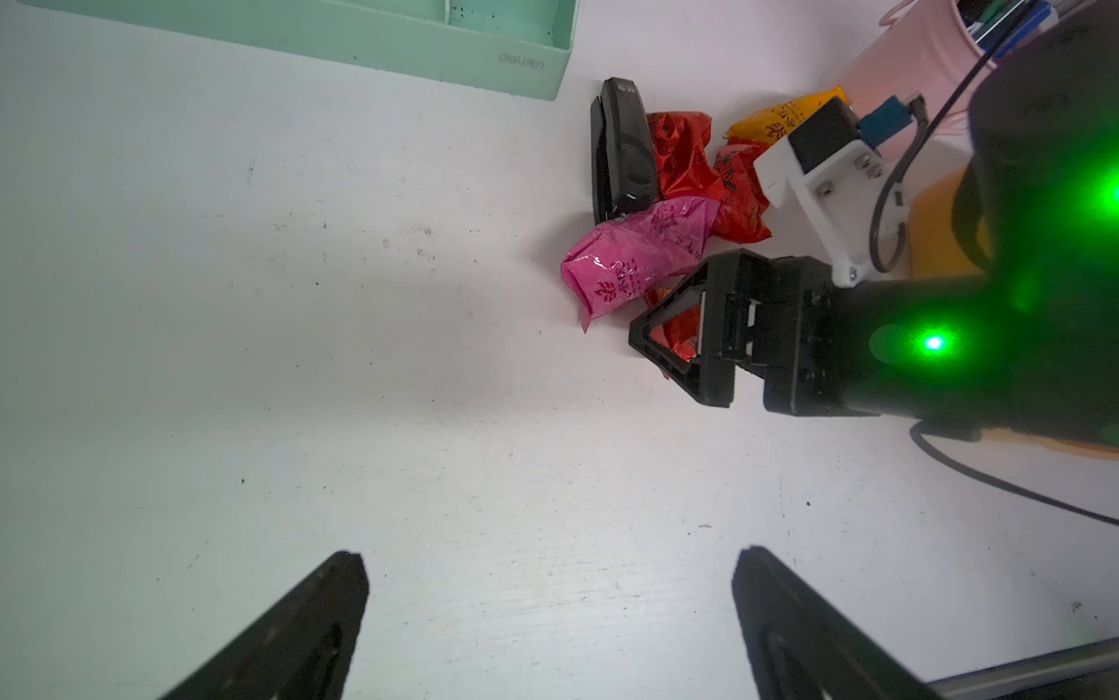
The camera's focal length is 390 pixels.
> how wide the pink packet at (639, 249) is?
46 millimetres
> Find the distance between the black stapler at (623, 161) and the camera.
262 millimetres
